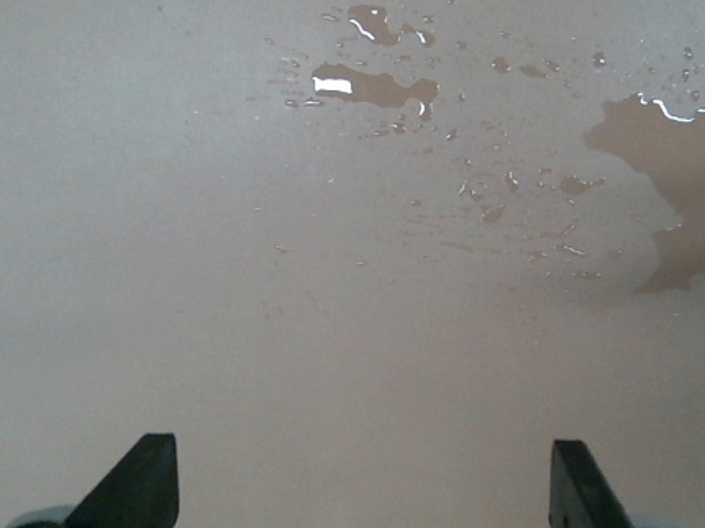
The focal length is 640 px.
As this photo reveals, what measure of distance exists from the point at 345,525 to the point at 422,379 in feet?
0.605

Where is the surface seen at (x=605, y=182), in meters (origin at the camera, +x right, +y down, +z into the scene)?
(0.239, -0.076, 0.579)

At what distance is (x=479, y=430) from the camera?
647mm

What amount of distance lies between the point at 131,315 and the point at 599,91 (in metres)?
0.508

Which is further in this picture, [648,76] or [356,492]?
[356,492]

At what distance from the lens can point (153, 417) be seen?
690 millimetres

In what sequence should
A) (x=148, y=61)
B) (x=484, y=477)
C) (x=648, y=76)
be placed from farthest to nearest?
(x=484, y=477), (x=148, y=61), (x=648, y=76)

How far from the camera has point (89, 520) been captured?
12.1 cm

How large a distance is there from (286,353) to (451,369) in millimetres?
168

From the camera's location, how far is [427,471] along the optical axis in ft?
2.178

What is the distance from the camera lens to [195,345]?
2.185 ft

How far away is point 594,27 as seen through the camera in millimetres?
551

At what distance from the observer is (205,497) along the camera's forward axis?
70.2 cm

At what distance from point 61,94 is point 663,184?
58.1cm

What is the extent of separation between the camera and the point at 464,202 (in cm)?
60.0

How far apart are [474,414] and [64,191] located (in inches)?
18.32

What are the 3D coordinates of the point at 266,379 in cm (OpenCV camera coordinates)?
(-8.6, 11.7, 66.4)

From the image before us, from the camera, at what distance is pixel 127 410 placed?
27.22 inches

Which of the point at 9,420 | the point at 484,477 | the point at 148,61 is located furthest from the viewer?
the point at 9,420

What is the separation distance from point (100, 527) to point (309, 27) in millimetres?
535

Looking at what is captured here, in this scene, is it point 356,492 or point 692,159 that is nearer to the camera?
point 692,159

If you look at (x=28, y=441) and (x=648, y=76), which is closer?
(x=648, y=76)

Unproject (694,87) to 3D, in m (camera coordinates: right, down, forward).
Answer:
(0.313, -0.161, 0.550)
